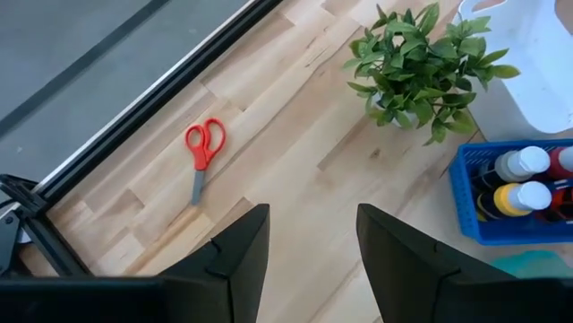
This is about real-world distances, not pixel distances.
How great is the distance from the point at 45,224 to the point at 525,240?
1.888ft

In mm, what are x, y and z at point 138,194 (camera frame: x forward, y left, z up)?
(396, 206, -41)

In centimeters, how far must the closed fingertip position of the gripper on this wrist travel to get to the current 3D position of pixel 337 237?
27.4

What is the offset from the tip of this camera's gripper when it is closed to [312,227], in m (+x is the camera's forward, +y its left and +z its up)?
(0.263, -0.021, -0.061)

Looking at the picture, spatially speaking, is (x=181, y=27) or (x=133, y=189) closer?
(x=133, y=189)

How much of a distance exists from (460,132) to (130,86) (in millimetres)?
1532

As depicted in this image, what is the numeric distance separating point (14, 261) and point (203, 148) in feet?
0.893

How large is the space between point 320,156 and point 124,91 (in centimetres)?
138.2

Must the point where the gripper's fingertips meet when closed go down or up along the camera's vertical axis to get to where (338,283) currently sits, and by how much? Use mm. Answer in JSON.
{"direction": "down", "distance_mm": 126}

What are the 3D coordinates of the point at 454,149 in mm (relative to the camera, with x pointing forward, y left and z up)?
(392, -225, 21)

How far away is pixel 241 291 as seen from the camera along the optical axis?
66 millimetres

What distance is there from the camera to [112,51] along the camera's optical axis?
1498mm

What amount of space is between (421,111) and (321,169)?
0.485ft

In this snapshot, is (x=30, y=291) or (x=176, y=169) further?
(x=176, y=169)

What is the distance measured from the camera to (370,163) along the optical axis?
393mm

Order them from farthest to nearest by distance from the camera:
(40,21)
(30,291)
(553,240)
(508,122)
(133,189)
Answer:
(40,21), (133,189), (508,122), (553,240), (30,291)

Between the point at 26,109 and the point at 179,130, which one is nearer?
the point at 179,130

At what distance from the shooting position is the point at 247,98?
0.428 metres

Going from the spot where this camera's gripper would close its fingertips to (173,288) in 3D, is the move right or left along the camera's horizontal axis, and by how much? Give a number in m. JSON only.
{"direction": "left", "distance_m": 0.024}

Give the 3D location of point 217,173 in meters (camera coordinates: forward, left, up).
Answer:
(0.398, 0.099, -0.012)

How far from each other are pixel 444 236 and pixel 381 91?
19.8 cm

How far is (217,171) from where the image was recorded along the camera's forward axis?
39.9cm

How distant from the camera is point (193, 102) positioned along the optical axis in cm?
43.0

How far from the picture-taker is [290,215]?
1.242ft

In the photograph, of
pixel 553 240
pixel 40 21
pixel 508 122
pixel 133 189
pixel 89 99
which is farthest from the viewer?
pixel 40 21

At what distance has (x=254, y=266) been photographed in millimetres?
78

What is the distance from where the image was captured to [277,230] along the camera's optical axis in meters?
0.374
